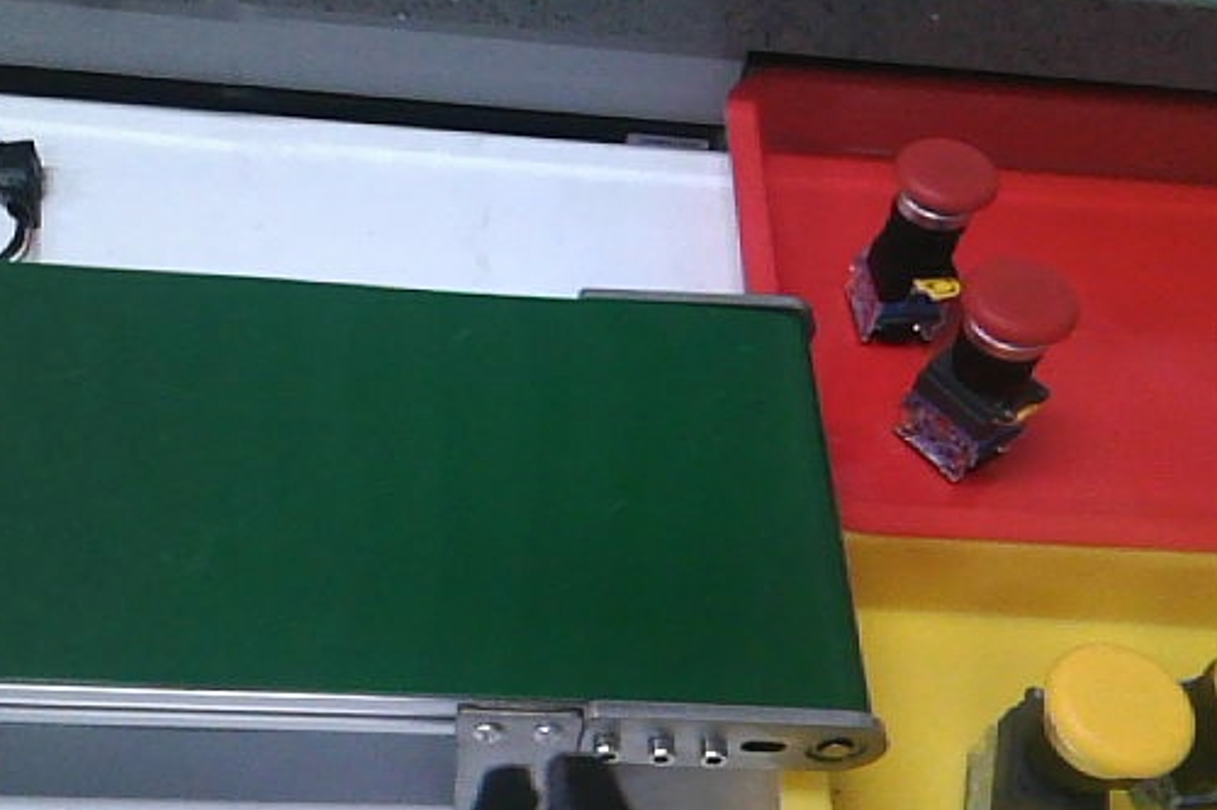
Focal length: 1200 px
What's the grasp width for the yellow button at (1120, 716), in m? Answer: roughly 0.037 m
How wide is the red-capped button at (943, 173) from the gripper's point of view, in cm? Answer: roughly 3.5 cm
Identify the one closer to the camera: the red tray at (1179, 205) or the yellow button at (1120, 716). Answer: the yellow button
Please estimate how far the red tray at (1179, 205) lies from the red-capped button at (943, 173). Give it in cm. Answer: roughly 18.9 cm
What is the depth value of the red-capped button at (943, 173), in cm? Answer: roughly 43.3 cm
